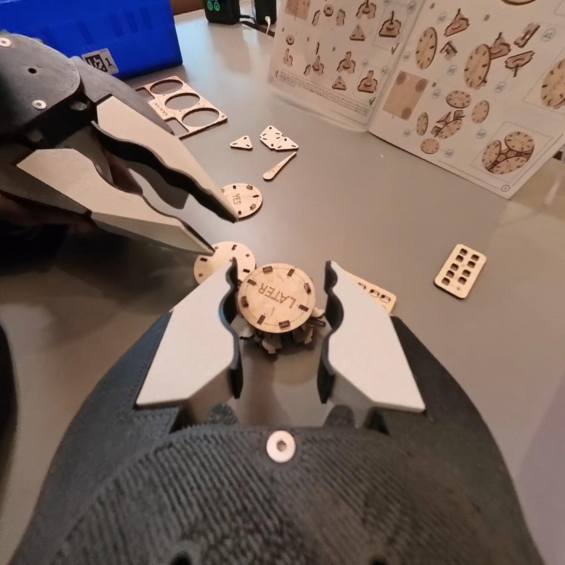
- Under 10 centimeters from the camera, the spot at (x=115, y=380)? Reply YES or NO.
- YES.
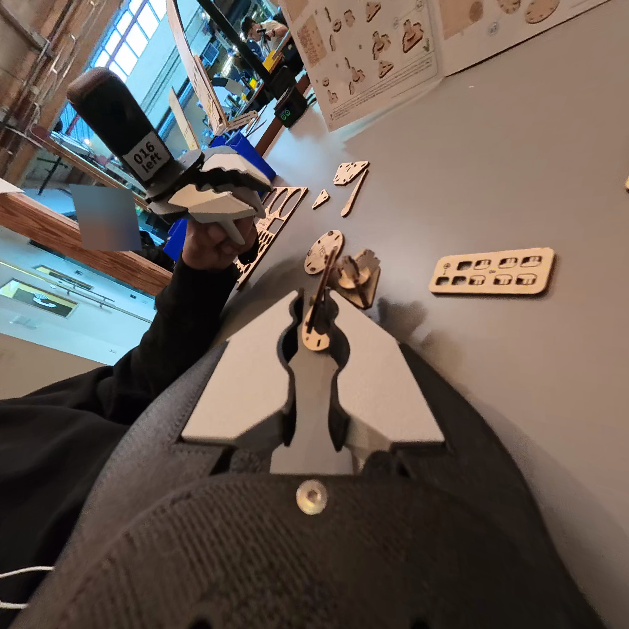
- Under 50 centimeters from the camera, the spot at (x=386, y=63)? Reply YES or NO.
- YES.
